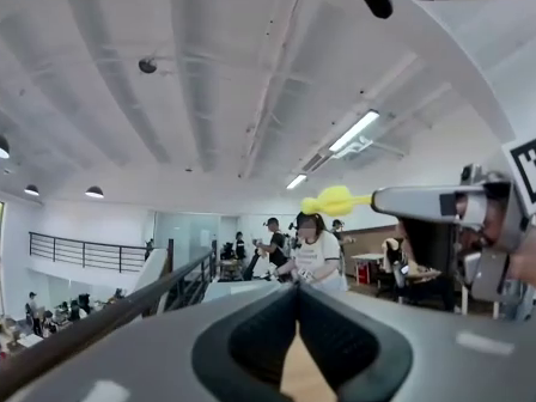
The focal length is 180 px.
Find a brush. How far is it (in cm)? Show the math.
Position in the image: (326, 202)
Opposite edges: (336, 186), (336, 217)
Size in pixels = 217 - 186 = 31 px
True size ~ 3.4 cm
Depth = focal length * true size / size in pixels = 180 * 3.4 / 31 = 19.7 cm
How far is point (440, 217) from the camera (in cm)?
13.1
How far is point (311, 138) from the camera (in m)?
4.094
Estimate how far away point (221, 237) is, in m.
5.730
